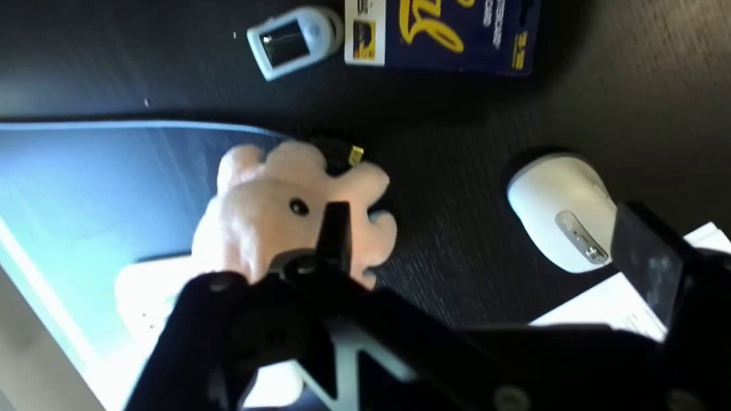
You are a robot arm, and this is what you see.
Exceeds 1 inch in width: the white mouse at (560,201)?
yes
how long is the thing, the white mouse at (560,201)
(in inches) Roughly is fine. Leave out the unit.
3
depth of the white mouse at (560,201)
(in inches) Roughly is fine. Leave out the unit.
13
